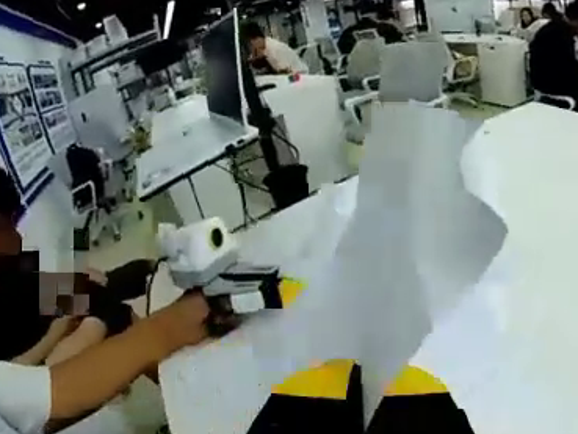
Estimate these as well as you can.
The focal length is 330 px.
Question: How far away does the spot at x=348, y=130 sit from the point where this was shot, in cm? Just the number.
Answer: 209.1

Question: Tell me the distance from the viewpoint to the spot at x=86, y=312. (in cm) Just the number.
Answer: 78.3

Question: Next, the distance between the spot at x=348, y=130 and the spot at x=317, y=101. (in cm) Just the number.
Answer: 29.4

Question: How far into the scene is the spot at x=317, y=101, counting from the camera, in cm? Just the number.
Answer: 198.0

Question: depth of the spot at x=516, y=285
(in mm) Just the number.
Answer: 316

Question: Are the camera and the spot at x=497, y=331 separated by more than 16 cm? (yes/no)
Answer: Yes

